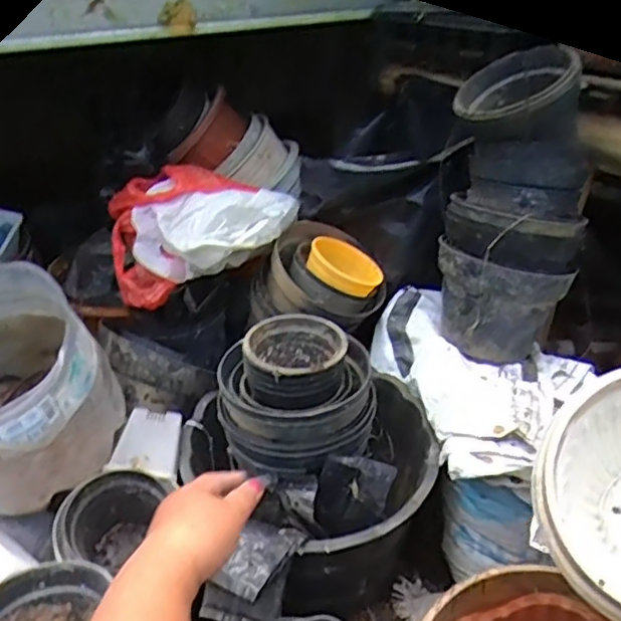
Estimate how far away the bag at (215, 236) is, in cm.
91.2
